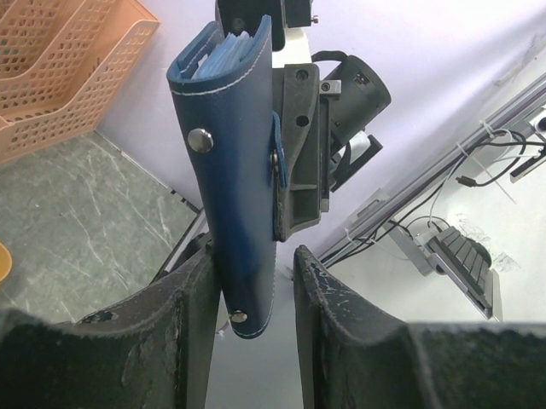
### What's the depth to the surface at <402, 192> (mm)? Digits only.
798

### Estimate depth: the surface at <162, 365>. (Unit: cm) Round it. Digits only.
7

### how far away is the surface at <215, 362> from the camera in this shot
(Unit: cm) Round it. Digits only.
59

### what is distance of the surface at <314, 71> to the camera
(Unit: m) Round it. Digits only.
0.22

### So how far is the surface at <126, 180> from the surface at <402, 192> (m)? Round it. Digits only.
0.58

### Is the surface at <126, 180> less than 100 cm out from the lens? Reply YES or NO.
YES

